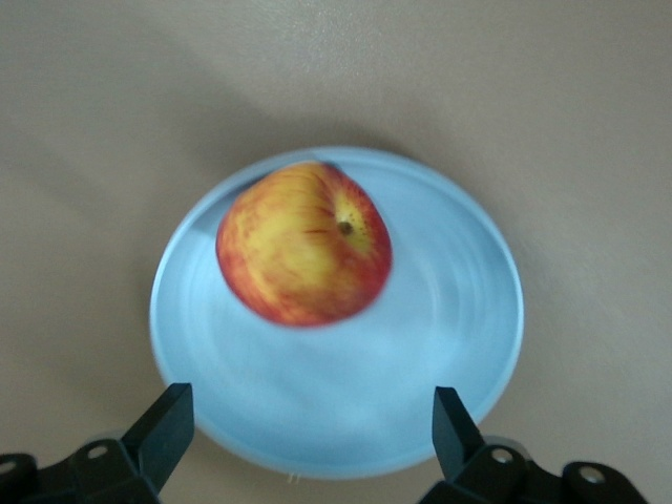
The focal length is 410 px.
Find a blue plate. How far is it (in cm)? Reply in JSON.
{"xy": [441, 348], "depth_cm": 25.0}
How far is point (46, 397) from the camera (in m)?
0.271
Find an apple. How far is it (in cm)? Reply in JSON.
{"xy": [305, 243], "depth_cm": 14.8}
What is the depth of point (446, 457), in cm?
13.1
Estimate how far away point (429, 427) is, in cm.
26.4
